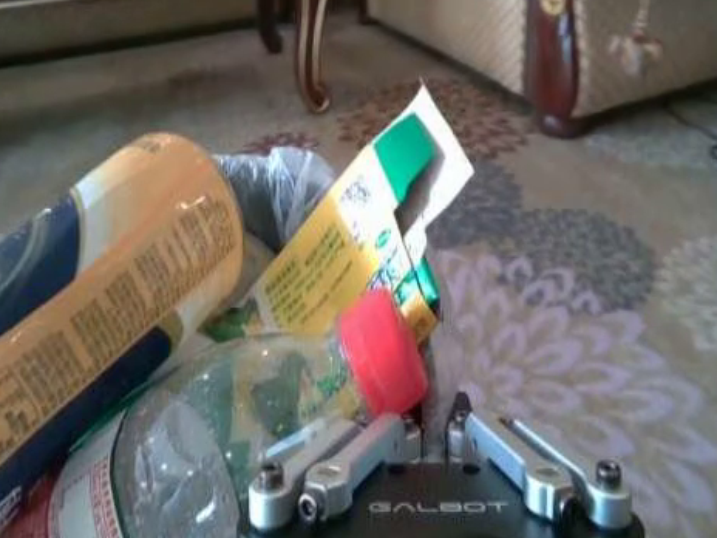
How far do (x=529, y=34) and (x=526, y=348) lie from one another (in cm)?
77.1

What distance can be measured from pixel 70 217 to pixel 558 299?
0.743 metres

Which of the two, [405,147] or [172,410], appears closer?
[172,410]

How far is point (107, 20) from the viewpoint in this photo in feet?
7.454

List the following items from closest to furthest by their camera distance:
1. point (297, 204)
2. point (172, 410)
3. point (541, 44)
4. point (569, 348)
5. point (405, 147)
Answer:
point (172, 410), point (405, 147), point (297, 204), point (569, 348), point (541, 44)

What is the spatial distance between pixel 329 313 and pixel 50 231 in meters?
0.102

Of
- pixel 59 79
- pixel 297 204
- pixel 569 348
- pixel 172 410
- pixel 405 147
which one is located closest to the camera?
pixel 172 410

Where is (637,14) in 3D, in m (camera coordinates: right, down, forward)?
(0.645, -0.441, 1.098)

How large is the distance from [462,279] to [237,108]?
1014 millimetres

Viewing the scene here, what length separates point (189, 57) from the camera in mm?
2152

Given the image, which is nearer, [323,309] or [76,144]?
[323,309]

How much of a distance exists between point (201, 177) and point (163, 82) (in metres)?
1.867

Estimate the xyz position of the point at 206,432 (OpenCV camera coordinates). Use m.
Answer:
(-0.050, 0.041, 0.174)

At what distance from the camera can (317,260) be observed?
0.719 feet

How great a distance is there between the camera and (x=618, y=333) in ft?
2.359

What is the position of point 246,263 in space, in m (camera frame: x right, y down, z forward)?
(-0.048, -0.002, 0.225)

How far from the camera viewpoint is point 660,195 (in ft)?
3.241

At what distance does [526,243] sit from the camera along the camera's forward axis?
0.912m

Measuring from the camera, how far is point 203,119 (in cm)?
156.2

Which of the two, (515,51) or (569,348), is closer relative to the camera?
(569,348)

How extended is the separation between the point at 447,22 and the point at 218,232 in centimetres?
157.6

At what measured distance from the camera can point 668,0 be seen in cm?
108.8

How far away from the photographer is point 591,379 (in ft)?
2.179
